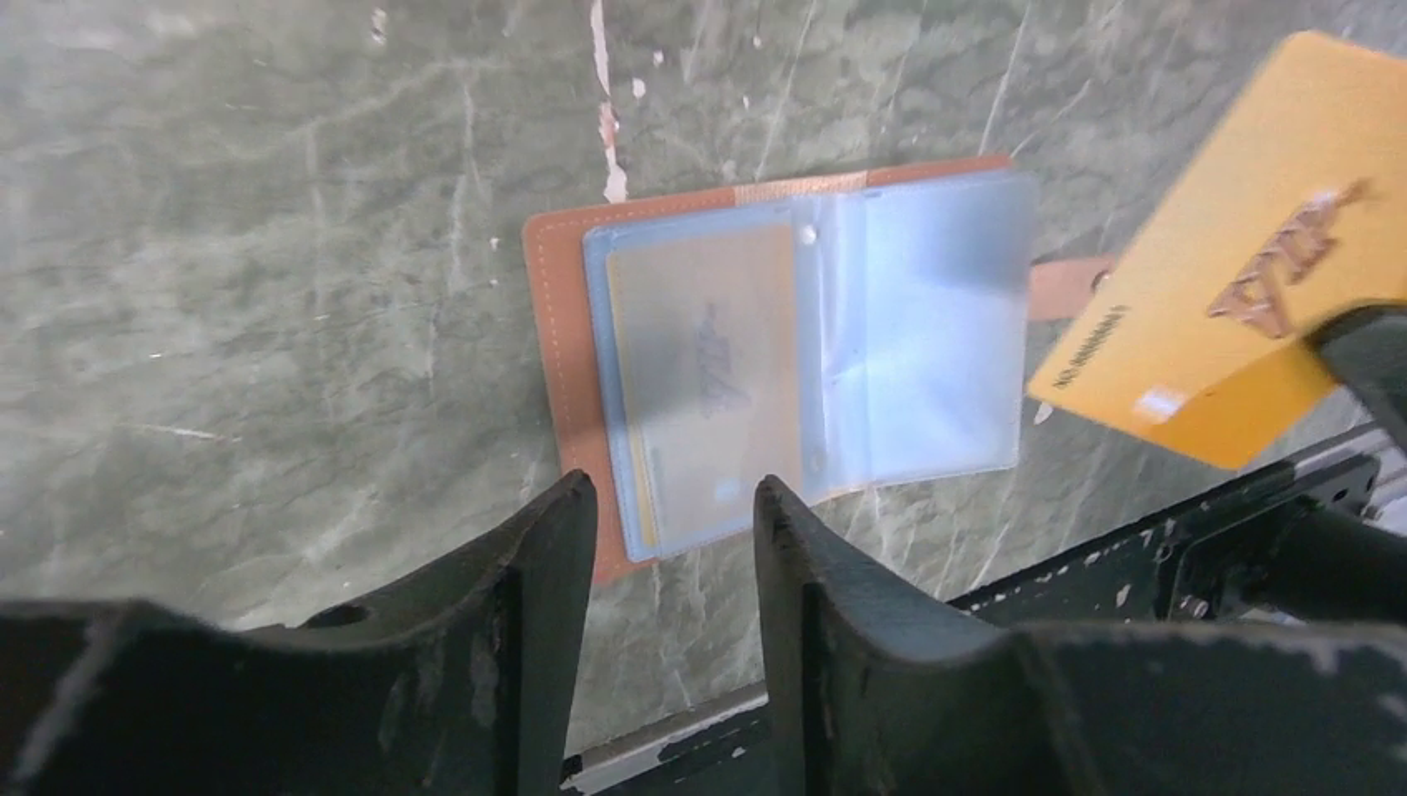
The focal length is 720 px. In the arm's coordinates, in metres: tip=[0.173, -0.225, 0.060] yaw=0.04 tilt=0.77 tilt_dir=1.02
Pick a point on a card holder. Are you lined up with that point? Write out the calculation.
Card holder: at (573, 330)
Spot straight below the gripper: (595, 427)
Error right in the image ≈ -0.005 m
Error up in the image ≈ 0.025 m
Image right, in the arm's axes = (cos(yaw), sin(yaw)) = (cos(0.04), sin(0.04)) = (0.999, 0.040)
Image up, in the arm's axes = (-sin(yaw), cos(yaw)) = (-0.040, 0.999)
Move = error right × image right + error up × image up = -0.005 × (0.999, 0.040) + 0.025 × (-0.040, 0.999) = (-0.006, 0.025) m
Target = tip + move = (0.173, -0.225) + (-0.006, 0.025) = (0.167, -0.200) m
Distance to move = √((-0.006)² + 0.025²) = 0.026 m
Lined up (within 0.02 m)? 0.026 ≥ 0.02, so no
